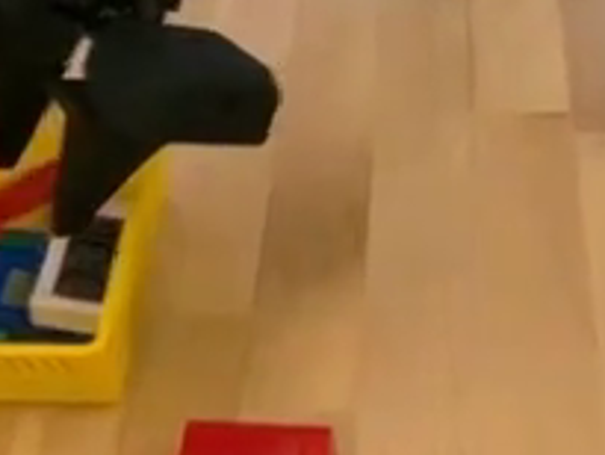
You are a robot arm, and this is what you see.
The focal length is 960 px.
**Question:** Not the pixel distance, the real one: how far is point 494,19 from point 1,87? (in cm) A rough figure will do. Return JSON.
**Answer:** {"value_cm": 27}

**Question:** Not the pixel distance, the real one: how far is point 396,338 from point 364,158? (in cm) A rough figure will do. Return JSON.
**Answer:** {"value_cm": 11}

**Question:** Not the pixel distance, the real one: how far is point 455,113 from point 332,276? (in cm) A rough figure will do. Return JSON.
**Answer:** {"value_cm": 12}

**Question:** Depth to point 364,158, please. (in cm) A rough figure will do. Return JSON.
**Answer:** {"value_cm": 47}

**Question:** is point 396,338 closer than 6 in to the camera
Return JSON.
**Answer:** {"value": false}

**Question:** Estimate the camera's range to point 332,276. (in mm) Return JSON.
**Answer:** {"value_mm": 425}

